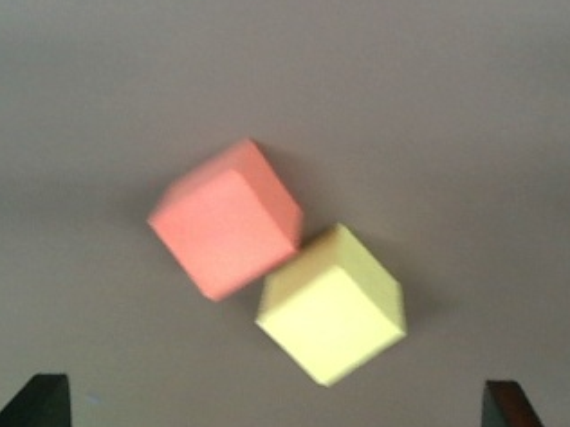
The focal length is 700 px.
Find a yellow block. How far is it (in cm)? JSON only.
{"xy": [330, 305], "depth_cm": 41.2}
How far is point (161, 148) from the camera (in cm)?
45.0
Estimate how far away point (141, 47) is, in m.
0.429
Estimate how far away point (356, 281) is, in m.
0.410
